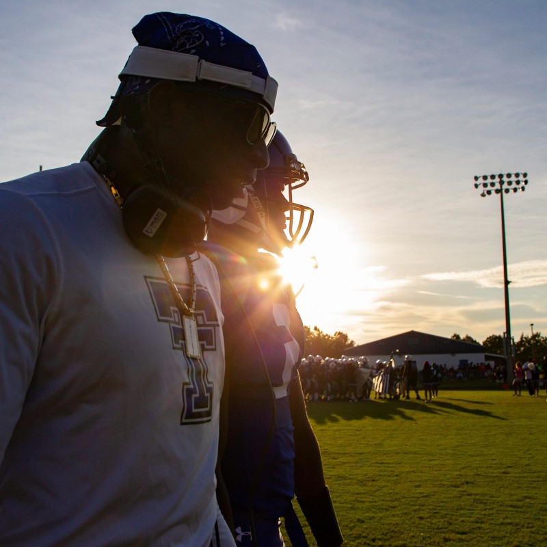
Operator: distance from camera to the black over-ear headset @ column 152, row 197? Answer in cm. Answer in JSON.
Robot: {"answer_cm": 99.8}
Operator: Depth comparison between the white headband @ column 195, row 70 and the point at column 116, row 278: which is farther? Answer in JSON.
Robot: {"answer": "white headband @ column 195, row 70"}
